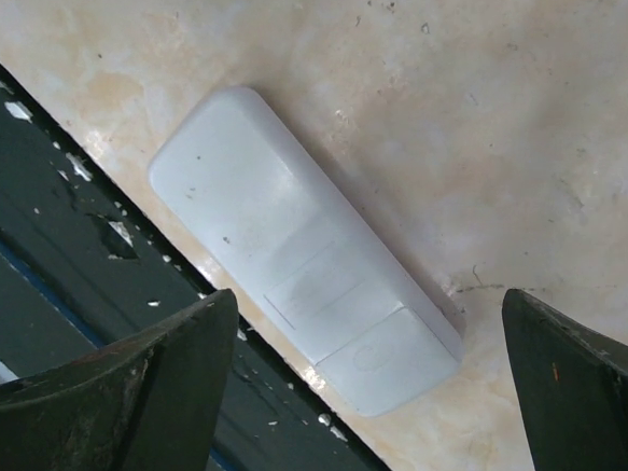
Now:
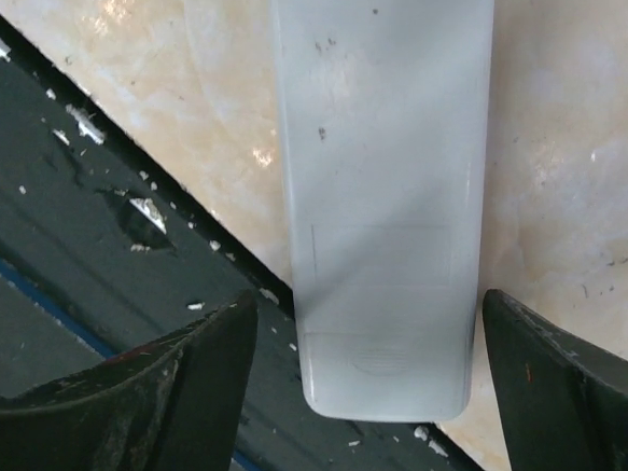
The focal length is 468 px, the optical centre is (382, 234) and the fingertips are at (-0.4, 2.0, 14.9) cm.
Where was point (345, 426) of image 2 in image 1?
[265, 407]
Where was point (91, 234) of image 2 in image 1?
[81, 245]
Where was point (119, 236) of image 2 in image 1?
[100, 248]
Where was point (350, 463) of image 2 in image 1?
[272, 441]
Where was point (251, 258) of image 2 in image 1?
[193, 269]
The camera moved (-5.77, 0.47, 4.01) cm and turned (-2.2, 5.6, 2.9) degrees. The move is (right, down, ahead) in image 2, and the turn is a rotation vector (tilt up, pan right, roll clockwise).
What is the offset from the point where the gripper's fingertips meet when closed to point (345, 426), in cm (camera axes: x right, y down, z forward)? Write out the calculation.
Match in image 1: (265, 407)
Lens distortion: small
Without the rotation = (265, 407) rotated by (2.2, -5.6, -2.9) degrees = (226, 398)
Disparity in x = 226 - 345 = -119 px
Pixels from centre = 226 - 382 = -156 px
Depth = (focal length × move right - pixels from centre × move ahead) / disparity = (468 × (-5.77) - (-156) × 4.01) / (-119) = (-2700.36 - (-625.56)) / (-119) = -2074.8 / (-119) = 17.4 cm
Right of the camera = (x - centre x) × depth / focal length = (345 - 382) × 17.4 / 468 = -1.4 cm
Down from the camera = (y - centre y) × depth / focal length = (426 - 234) × 17.4 / 468 = 7.1 cm
From the fingertips = (right, down, depth) - fingertips = (-1.4, 7.1, 17.4) - (-0.4, 2.0, 14.9) = (-1.0, 5.1, 2.5) cm
Between the fingers? no
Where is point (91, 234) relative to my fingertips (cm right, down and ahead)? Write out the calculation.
Match in image 1: (81, 245)
Lens distortion: small
Without the rotation = (81, 245) rotated by (2.2, -5.6, -2.9) degrees = (13, 245)
Disparity in x = 13 - 91 = -78 px
Pixels from centre = 13 - 382 = -369 px
Depth = (focal length × move right - pixels from centre × move ahead) / disparity = (468 × (-5.77) - (-369) × 4.01) / (-78) = (-2700.36 - (-1479.69)) / (-78) = -1220.67 / (-78) = 15.6 cm
Right of the camera ≈ -9.9 cm
Down from the camera ≈ 0.0 cm
From the fingertips = (right, down, depth) - fingertips = (-9.9, 0.0, 15.6) - (-0.4, 2.0, 14.9) = (-9.5, -2.0, 0.7) cm
Between the fingers? no
